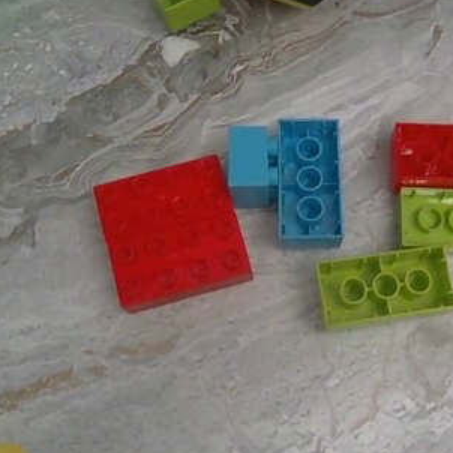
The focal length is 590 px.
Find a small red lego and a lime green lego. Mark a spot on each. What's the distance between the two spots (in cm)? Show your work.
Small red lego: at (170, 225), depth: about 28.6 cm
Lime green lego: at (393, 285), depth: about 28.6 cm
Difference across the image: about 11.2 cm
Depth difference = 28.6 - 28.6 = 0.0 cm
Total distance = sqrt(difference across the image^2 + depth difference^2) = sqrt(11.2^2 + 0.0^2) = 11.2 cm
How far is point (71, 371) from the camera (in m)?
0.284
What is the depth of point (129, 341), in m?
0.289
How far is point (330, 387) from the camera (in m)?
0.288
